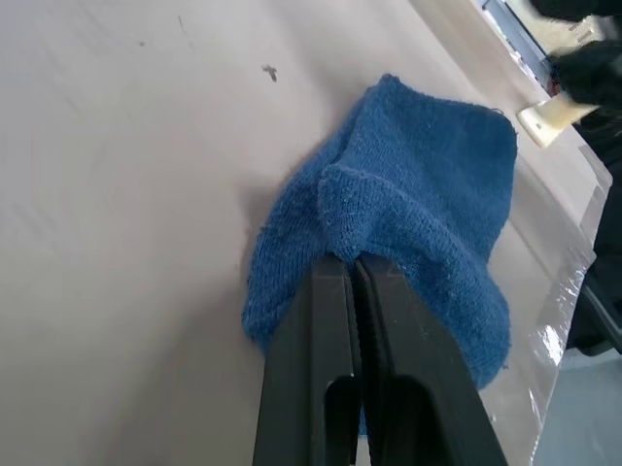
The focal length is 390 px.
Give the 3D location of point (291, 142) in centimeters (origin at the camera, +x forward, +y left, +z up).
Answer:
(14.0, 0.7, 3.4)

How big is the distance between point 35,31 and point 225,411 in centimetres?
10.9

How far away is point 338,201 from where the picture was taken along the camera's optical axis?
0.098m

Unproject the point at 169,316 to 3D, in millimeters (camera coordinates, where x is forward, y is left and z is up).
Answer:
(85, 32, -18)

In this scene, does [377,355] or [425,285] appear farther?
[425,285]

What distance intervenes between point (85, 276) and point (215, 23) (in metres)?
0.117

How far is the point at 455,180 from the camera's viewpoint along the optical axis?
16.7 centimetres

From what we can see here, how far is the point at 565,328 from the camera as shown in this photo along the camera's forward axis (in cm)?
20.0

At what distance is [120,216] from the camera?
0.089m

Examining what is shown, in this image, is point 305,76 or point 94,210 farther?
point 305,76

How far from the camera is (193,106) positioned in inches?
4.73

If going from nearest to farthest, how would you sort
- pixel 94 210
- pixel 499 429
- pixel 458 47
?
pixel 94 210
pixel 499 429
pixel 458 47

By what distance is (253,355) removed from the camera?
91mm

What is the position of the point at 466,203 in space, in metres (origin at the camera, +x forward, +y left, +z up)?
(0.163, -0.066, 0.014)

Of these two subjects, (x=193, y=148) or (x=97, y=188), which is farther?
(x=193, y=148)

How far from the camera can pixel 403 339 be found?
6.4 centimetres

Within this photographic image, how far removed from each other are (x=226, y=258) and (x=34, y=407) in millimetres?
49

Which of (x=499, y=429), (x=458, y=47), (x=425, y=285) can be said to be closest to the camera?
(x=425, y=285)

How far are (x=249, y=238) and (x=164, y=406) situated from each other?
0.047 m

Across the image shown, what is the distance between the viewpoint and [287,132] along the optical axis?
0.465 ft

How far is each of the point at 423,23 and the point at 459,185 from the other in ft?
0.753

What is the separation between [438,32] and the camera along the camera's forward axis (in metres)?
0.342

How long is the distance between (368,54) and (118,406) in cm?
21.7
